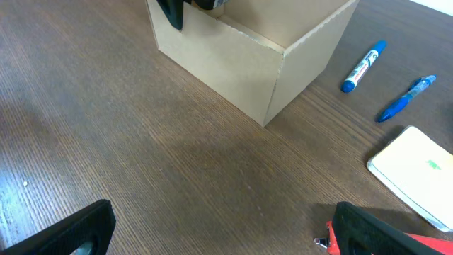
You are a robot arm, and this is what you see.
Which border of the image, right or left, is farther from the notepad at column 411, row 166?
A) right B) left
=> B
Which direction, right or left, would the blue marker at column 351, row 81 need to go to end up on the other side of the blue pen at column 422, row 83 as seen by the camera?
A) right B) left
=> A
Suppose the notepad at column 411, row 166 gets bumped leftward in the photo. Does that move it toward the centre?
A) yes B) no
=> A
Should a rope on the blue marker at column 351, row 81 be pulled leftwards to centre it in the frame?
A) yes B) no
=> A
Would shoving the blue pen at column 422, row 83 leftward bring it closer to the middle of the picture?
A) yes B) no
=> A
